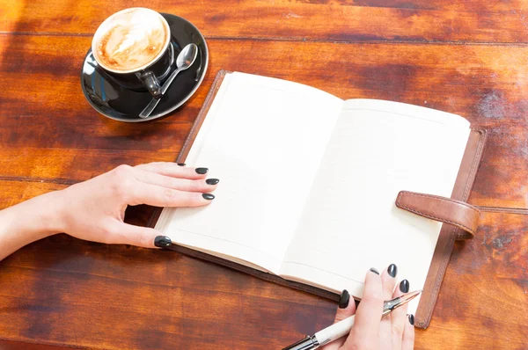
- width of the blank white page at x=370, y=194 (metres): 0.136
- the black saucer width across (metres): 0.148
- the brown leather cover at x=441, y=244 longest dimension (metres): 0.307
